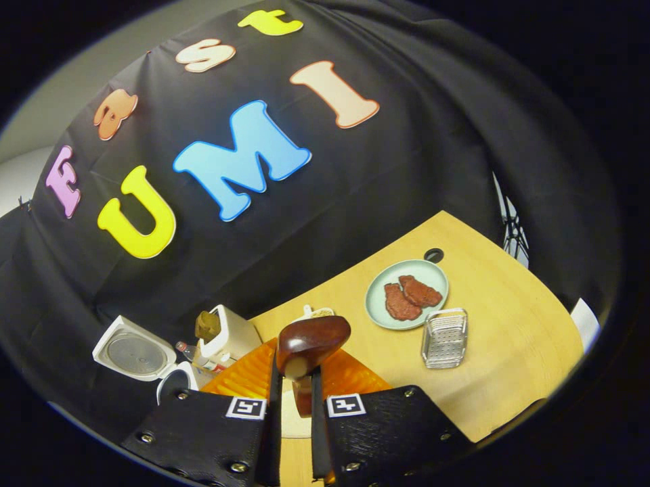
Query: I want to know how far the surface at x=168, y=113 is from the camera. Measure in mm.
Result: Approximately 416 millimetres
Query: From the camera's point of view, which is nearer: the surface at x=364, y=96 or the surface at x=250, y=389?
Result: The surface at x=250, y=389
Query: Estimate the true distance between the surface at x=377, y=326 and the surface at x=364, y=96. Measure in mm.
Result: Approximately 735 millimetres
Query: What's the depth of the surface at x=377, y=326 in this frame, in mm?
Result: Approximately 477 millimetres
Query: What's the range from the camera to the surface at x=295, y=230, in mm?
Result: Approximately 693 millimetres
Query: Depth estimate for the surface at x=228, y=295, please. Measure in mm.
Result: Approximately 724 millimetres
